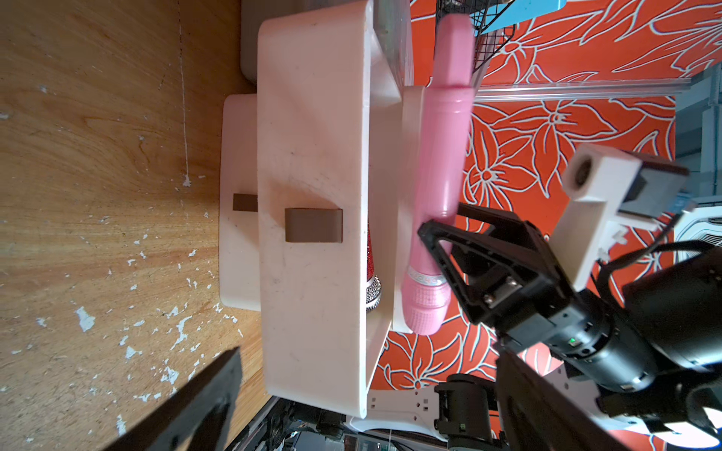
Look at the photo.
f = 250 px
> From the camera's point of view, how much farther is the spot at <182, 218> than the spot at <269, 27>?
10.8 cm
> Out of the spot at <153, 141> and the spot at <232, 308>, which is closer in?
the spot at <153, 141>
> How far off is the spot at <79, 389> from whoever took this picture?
19.9 cm
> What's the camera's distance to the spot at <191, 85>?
27.6 cm
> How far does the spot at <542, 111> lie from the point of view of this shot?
74.7 cm
